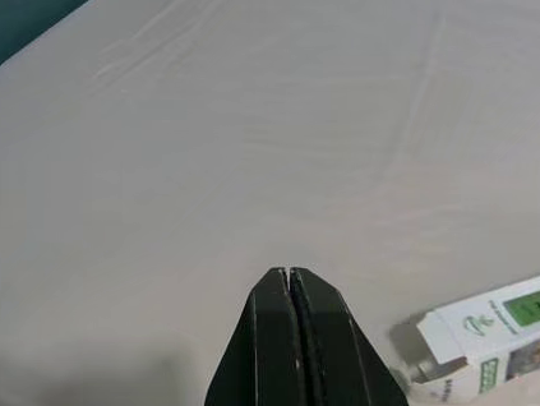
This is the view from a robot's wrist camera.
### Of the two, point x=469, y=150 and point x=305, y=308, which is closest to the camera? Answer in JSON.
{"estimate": "point x=305, y=308"}

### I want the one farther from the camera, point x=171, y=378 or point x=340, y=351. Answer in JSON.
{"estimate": "point x=171, y=378"}

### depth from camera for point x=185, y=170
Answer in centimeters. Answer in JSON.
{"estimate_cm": 40.9}

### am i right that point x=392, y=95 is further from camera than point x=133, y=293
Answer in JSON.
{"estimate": true}

